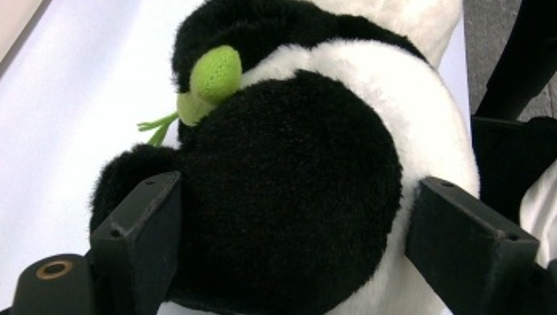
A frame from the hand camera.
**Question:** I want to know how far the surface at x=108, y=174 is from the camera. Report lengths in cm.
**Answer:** 9.8

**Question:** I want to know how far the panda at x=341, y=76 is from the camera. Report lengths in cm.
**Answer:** 11.8

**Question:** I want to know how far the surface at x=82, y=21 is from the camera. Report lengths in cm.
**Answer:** 28.7

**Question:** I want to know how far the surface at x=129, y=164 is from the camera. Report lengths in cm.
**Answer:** 9.7

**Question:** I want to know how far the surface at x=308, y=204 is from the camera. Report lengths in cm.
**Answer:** 10.5

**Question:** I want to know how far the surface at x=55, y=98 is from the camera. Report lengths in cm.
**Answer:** 26.0

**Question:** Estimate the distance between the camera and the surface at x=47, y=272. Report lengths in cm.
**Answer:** 6.1

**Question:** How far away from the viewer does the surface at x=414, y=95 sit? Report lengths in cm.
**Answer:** 10.3

